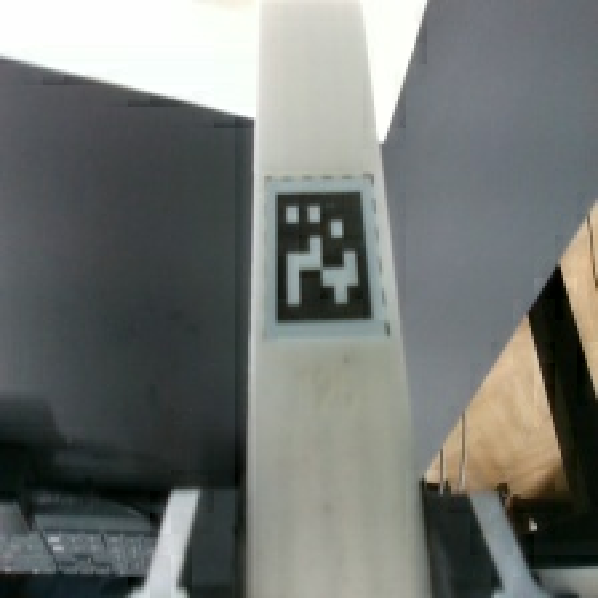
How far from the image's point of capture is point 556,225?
11.01 inches

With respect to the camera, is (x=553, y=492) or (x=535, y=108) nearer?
(x=535, y=108)

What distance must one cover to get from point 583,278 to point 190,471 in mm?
1344

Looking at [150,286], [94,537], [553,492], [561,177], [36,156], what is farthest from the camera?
[553,492]

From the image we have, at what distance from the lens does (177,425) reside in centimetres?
38.3

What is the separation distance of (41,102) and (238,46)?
4.51 inches

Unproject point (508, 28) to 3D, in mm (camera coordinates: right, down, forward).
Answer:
(101, -74, 208)

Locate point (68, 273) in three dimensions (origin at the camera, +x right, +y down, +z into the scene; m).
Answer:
(-0.154, -0.008, 0.277)

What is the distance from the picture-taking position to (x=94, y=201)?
0.812ft

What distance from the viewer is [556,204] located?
0.270 meters

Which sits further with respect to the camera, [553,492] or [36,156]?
[553,492]

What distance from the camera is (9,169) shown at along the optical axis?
9.17 inches

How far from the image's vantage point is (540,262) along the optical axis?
29.7cm

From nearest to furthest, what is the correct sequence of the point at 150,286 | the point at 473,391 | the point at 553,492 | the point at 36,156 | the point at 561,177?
the point at 36,156, the point at 561,177, the point at 150,286, the point at 473,391, the point at 553,492

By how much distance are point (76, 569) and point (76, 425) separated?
0.608 feet

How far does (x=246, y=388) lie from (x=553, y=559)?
24.26 inches

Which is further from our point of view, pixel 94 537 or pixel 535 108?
pixel 94 537

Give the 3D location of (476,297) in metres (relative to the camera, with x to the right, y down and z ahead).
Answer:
(0.128, 0.001, 0.312)

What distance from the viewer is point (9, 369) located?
1.072ft

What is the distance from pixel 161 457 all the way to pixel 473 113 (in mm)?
329

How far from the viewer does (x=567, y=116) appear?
0.236m

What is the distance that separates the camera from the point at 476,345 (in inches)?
13.52

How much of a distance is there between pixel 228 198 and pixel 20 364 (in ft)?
0.645
